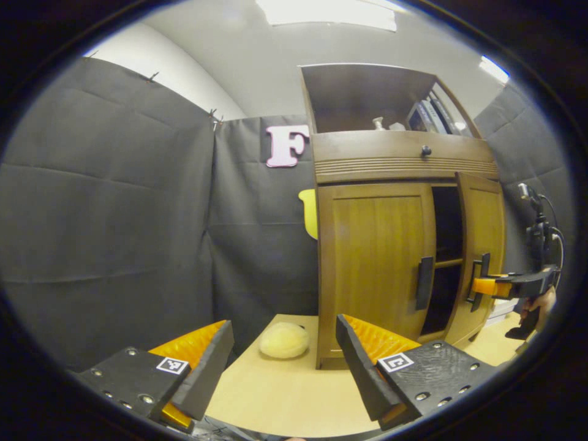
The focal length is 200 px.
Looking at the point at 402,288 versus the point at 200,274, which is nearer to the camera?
the point at 402,288

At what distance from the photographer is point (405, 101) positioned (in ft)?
2.035

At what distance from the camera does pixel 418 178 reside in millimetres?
395

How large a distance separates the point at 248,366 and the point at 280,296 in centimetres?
58.8

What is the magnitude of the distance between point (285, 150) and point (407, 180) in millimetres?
867

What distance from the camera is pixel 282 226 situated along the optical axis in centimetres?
103.8

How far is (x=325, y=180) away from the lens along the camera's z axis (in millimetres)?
432

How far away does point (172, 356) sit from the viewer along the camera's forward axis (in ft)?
0.225

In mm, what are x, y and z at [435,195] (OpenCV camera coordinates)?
(384, -79, 427)

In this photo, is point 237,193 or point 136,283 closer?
point 136,283

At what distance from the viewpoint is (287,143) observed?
1.120 metres

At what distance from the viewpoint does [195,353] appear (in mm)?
79

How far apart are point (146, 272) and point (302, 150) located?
1.107 m

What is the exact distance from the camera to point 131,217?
0.646 meters

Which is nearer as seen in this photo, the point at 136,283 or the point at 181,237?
the point at 136,283

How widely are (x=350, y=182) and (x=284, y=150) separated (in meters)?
0.810

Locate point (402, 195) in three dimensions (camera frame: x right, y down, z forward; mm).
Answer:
(249, -66, 396)

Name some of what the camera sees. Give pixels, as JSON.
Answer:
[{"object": "pale smooth table", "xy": [282, 397]}]
